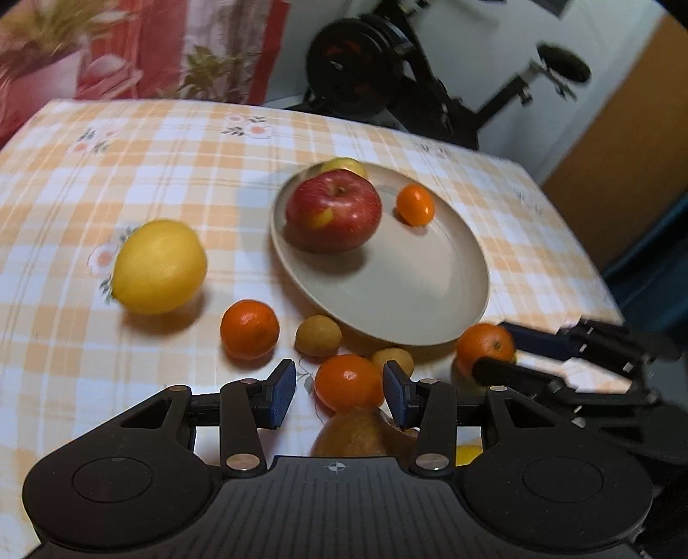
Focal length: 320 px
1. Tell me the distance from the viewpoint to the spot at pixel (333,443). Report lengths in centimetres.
Estimated at 13.6 cm.
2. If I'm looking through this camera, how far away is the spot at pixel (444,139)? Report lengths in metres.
Estimated at 1.111 m.
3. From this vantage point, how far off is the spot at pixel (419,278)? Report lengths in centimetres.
It's roughly 27.1 cm from the lens.
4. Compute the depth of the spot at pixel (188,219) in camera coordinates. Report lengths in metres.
Maybe 0.237 m.
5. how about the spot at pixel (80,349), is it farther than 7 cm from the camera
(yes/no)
yes
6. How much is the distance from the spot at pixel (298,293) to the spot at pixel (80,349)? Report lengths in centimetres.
Around 16.0 cm, point to point.
